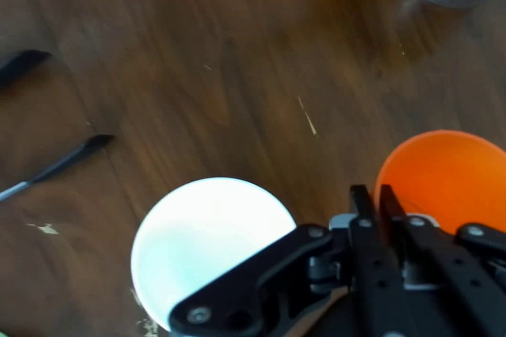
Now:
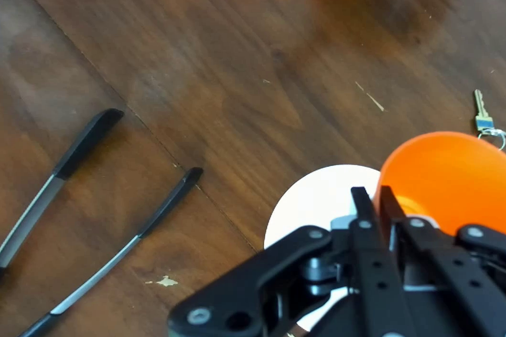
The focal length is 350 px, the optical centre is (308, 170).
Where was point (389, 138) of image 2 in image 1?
[309, 163]
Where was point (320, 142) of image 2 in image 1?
[239, 145]
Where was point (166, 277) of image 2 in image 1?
[48, 225]
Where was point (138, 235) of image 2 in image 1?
[26, 182]
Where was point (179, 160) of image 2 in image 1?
[94, 119]
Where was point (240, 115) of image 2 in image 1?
[169, 93]
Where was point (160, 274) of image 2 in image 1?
[44, 220]
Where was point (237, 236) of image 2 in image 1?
[127, 209]
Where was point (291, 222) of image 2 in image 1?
[173, 217]
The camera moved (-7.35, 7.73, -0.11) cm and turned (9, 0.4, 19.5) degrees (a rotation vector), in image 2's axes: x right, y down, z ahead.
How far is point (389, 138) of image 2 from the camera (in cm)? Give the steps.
In image 1: (309, 163)
Lens distortion: small
Corrected for the turn = (309, 163) rotated by (-9, -0.4, -19.5) degrees = (314, 218)
Disparity in y = 218 − 138 = 80 px
Pixels from centre = 218 − 170 = 48 px
Depth = (focal length × move down − pixels from centre × move ahead) ÷ disparity = (350 × 7.73 − 48 × (-0.11)) ÷ 80 = (2705.5 − (-5.28)) ÷ 80 = 2710.78 ÷ 80 = 33.9 cm
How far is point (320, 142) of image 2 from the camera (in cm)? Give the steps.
In image 1: (239, 145)
Lens distortion: small
Corrected for the turn = (239, 145) rotated by (-9, -0.4, -19.5) degrees = (241, 224)
Disparity in y = 224 − 142 = 82 px
Pixels from centre = 224 − 170 = 54 px
Depth = (focal length × move down − pixels from centre × move ahead) ÷ disparity = (350 × 7.73 − 54 × (-0.11)) ÷ 82 = (2705.5 − (-5.94)) ÷ 82 = 2711.44 ÷ 82 = 33.1 cm
